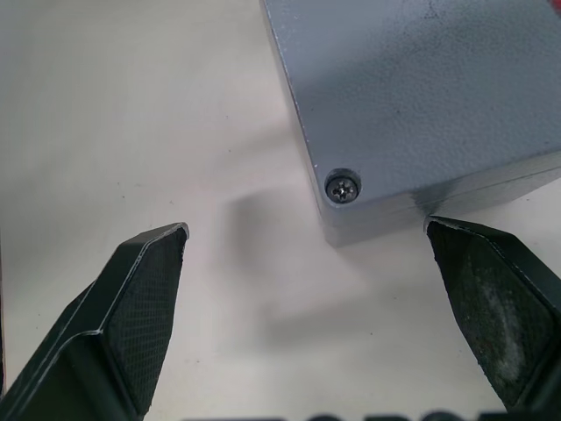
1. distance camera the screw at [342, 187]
about 74 mm
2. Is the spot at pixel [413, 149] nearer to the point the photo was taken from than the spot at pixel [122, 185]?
yes
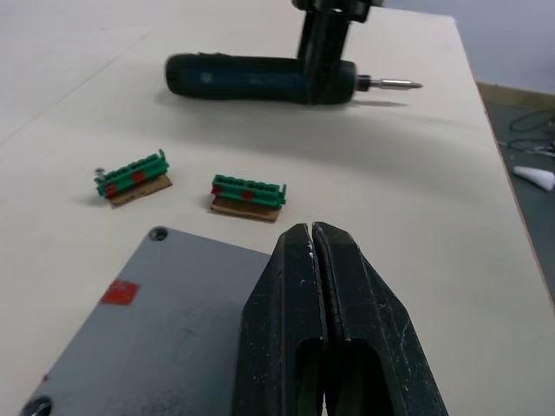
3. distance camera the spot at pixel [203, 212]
about 215 mm
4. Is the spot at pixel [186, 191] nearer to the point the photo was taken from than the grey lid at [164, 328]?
no
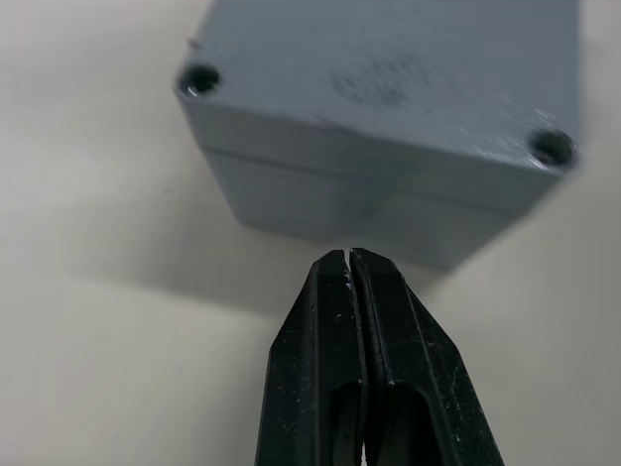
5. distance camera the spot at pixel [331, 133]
about 73 mm
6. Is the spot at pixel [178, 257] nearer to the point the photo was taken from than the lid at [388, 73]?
no
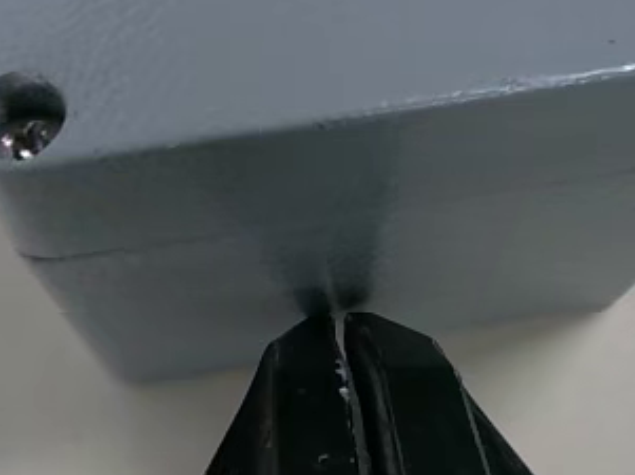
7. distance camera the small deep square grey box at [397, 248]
about 82 mm
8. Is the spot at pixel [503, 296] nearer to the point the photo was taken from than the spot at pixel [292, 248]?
no
